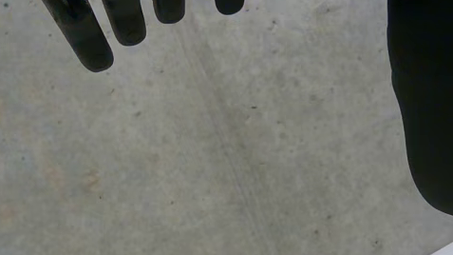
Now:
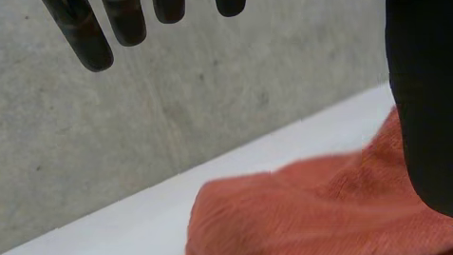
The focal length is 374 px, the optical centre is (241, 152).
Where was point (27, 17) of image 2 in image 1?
[171, 202]
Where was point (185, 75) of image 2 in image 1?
[302, 233]
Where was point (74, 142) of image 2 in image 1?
out of view
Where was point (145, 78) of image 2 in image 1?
[267, 241]
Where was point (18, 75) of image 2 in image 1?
[164, 252]
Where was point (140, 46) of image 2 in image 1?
[261, 212]
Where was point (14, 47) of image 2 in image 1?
[162, 228]
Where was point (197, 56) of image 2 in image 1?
[312, 214]
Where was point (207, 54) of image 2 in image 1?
[321, 211]
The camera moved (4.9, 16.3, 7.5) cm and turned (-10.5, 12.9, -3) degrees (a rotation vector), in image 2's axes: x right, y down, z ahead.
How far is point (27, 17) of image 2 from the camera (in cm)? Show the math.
Same point in image 1: (171, 202)
Lens distortion: small
With the camera's turn undone = (171, 202) rotated by (10.5, -12.9, 3) degrees = (78, 128)
Parallax in y = 128 - 17 = 111 px
Pixels from centre = 128 - 152 = -24 px
Depth = (focal length * move down - pixels from centre * move ahead) / parallax = (374 * 16.3 - (-24) * 7.5) / 111 = (6096.2 - (-180)) / 111 = 6276.2 / 111 = 56.5 cm
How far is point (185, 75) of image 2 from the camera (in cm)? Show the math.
Same point in image 1: (302, 233)
Lens distortion: small
With the camera's turn undone = (302, 233) rotated by (10.5, -12.9, 3) degrees = (214, 163)
Parallax in y = 163 - 75 = 88 px
Pixels from centre = 163 - 152 = 11 px
Depth = (focal length * move down - pixels from centre * move ahead) / parallax = (374 * 16.3 - 11 * 7.5) / 88 = (6096.2 - 82.5) / 88 = 6013.7 / 88 = 68.3 cm
